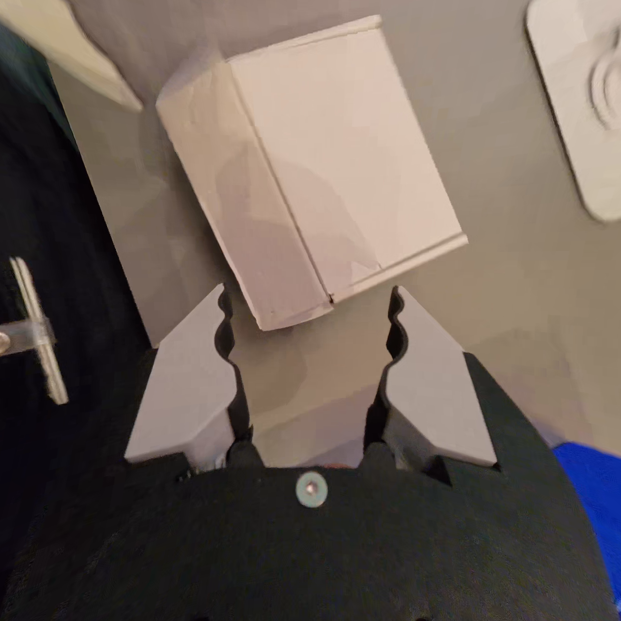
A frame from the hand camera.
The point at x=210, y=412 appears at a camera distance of 0.068 m.
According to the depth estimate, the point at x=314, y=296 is 0.160 m from the camera.
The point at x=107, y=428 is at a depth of 0.064 m.
